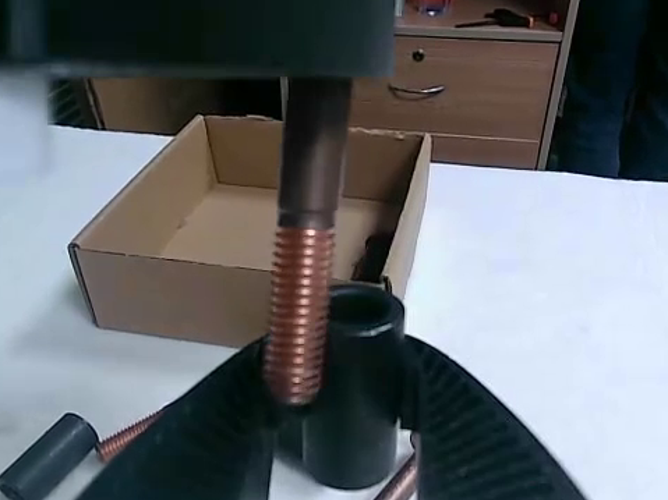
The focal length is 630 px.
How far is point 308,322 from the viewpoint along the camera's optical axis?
4.19 inches

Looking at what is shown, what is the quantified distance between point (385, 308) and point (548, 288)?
0.246 meters

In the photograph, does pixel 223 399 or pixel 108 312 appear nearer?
pixel 223 399

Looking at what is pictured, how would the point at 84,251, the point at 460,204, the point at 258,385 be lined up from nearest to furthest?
the point at 258,385, the point at 84,251, the point at 460,204

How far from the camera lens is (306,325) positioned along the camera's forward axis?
0.106 meters

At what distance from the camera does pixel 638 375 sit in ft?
0.939

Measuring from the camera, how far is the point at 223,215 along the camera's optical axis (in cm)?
40.6

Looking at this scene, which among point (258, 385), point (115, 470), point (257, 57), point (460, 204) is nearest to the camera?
point (257, 57)

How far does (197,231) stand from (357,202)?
0.342ft

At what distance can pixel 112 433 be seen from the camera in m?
0.267

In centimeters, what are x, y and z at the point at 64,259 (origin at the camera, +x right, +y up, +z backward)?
(-15.3, -0.6, -37.2)

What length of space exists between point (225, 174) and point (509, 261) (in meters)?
0.199

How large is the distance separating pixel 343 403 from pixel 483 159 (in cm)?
127.8

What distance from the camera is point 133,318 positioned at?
0.309 metres

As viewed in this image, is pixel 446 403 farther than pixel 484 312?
No

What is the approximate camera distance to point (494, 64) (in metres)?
1.229

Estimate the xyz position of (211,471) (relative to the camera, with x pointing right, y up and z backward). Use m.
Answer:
(-0.018, -0.032, -0.091)

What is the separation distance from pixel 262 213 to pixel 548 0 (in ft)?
3.788

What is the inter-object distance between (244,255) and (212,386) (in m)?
0.256

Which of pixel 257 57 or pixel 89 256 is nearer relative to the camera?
pixel 257 57

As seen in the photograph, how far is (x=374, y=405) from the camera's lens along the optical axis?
0.120m

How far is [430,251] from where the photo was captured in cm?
37.4

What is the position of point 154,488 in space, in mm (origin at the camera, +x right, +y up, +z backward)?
(-24, -33, -88)
